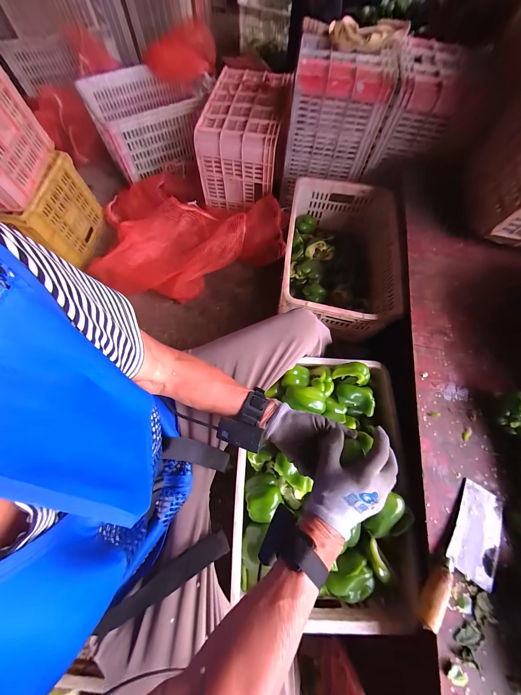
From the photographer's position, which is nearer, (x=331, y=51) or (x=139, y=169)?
(x=331, y=51)

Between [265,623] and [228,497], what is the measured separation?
571mm

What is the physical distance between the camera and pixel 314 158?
0.891 metres

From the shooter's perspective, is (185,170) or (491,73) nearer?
(491,73)

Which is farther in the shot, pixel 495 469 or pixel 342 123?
pixel 342 123

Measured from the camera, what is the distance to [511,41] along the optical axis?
1.812 ft

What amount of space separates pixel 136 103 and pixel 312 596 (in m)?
2.014

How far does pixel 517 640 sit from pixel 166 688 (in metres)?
0.538

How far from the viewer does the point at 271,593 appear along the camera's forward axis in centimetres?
25.4

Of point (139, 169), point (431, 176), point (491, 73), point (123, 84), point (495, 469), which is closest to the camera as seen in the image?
point (495, 469)

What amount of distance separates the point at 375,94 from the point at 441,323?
0.790m

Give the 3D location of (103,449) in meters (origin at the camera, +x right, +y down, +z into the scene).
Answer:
(-0.127, 0.082, 0.190)

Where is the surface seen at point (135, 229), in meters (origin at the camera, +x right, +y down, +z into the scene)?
(-0.677, -0.636, 1.269)

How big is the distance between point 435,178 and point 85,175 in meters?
1.601

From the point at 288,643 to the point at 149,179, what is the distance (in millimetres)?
1556

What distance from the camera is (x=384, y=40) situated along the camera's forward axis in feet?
2.557

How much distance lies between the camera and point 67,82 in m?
1.136

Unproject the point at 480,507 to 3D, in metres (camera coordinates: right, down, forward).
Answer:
(0.416, 0.303, 0.445)

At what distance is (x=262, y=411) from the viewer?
37.4 cm

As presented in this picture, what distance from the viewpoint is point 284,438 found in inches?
14.67

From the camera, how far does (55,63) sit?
113.9cm

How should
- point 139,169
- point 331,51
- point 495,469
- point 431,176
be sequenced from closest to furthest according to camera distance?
point 495,469 < point 331,51 < point 431,176 < point 139,169

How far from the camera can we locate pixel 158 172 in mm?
1183
